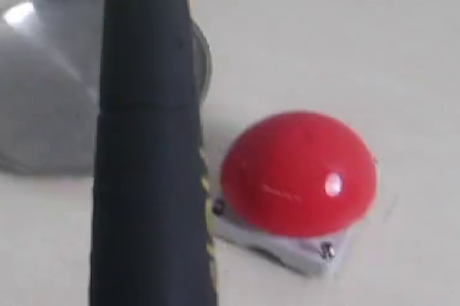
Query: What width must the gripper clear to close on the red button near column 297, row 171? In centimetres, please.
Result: 8.8 cm
